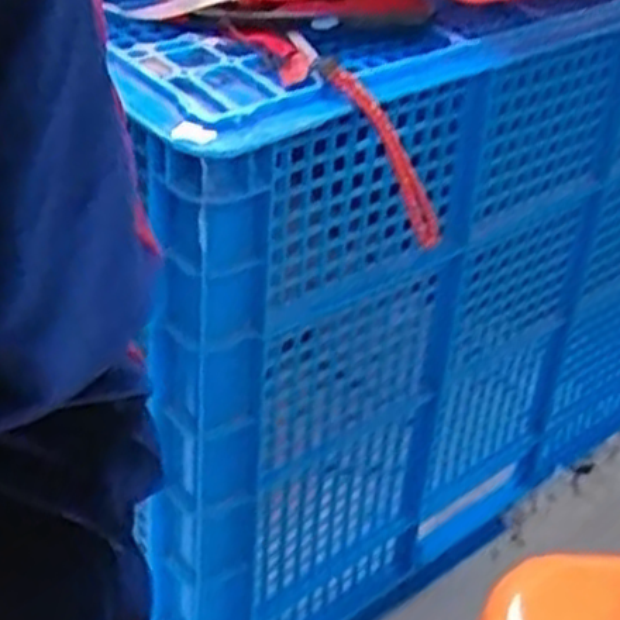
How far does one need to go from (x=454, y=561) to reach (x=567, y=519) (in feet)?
0.44

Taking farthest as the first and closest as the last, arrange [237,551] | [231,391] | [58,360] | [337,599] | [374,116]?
[337,599] → [237,551] → [231,391] → [374,116] → [58,360]

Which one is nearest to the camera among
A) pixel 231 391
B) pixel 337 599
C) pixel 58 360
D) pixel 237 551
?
pixel 58 360

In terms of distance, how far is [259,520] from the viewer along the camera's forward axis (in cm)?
78.3

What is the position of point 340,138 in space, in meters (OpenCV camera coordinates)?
(0.018, -0.104, 0.632)

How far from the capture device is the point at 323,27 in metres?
0.66

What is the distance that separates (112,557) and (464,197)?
45.1cm

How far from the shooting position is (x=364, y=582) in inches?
36.57

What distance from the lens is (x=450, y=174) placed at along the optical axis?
71.3 cm

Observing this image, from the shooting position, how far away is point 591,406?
42.99 inches

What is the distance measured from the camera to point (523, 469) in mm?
1008

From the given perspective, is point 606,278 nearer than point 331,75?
No

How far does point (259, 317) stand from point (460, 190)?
175mm

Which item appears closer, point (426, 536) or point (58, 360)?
point (58, 360)

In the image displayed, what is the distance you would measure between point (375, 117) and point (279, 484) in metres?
0.30

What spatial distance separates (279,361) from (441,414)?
206mm

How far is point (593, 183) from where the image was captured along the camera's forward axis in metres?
0.85

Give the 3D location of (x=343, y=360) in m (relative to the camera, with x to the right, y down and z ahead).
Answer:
(0.024, 0.035, 0.742)

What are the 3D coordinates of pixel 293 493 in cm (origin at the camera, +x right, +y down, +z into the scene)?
(-1.2, 13.6, 79.2)

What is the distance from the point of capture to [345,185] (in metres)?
0.66

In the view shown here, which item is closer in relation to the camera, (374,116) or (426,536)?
(374,116)

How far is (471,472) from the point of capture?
97.3cm

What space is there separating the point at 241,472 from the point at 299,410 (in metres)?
0.06
